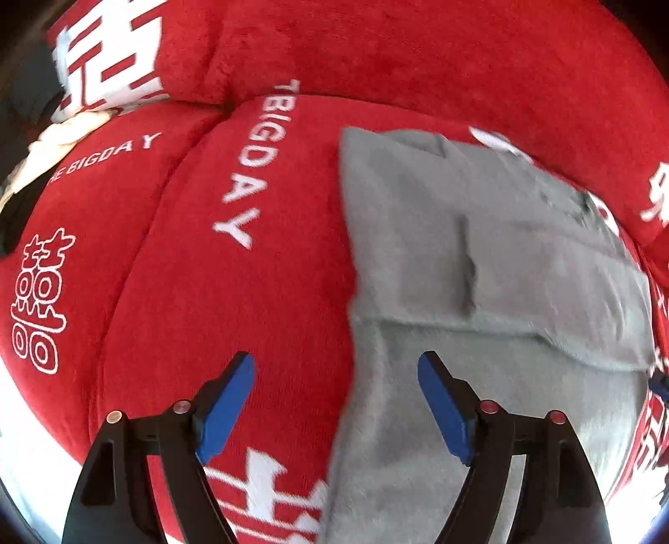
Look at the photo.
Comparing point [380, 257] and point [351, 176], the smaller distance from the camera belongs to point [380, 257].
The depth of point [282, 350] is 6 inches.
The camera is separated from point [496, 263] by 6 inches.
The photo places point [328, 100] at a depth of 9 inches.
Of point [310, 501] and point [388, 136], nearest the camera position is point [310, 501].
The distance separating point [380, 257] and point [328, 100] is roughly 8 inches.
Straight-line distance, point [310, 501] to point [388, 136]: 11 inches.
